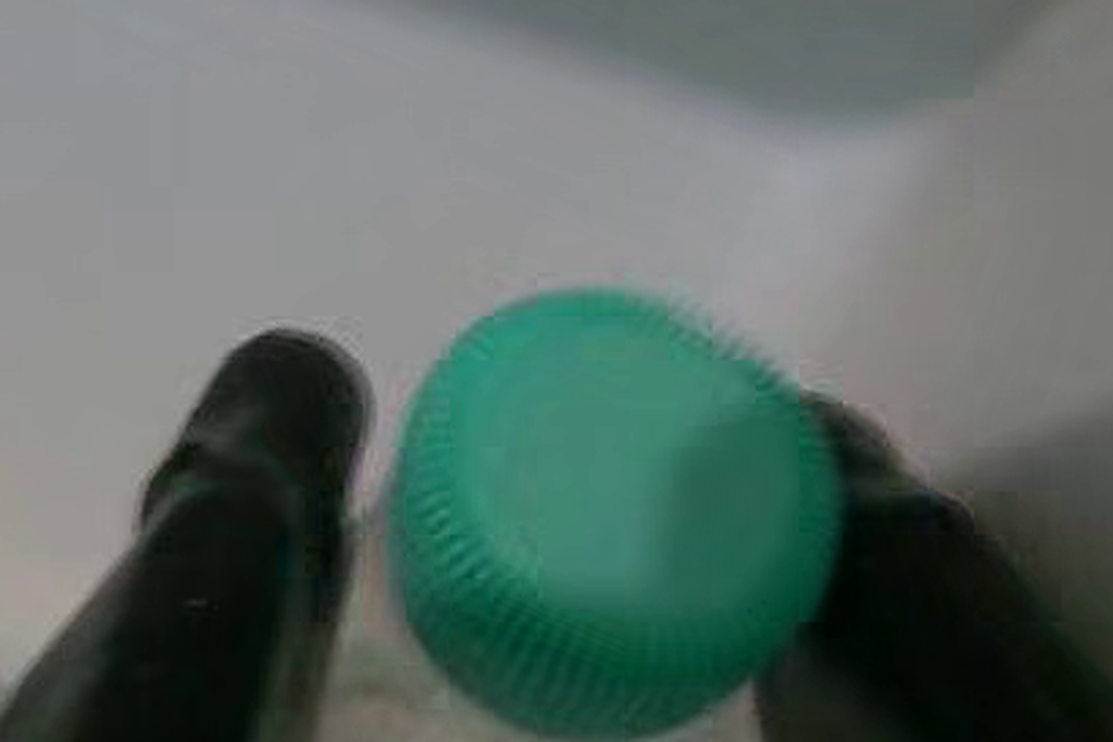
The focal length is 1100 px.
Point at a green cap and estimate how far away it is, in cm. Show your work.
Position in the image: (615, 511)
Opposite edges: (424, 385), (775, 648)
Span in the image = √((775 - 424)² + (648 - 385)²) = 439 px
Real span ≈ 3.1 cm
Depth = focal length · real span / span in the image = 1100 · 3.1 / 439 = 7.8 cm
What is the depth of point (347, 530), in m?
0.088
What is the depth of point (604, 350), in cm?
7.8
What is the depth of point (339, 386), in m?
0.095
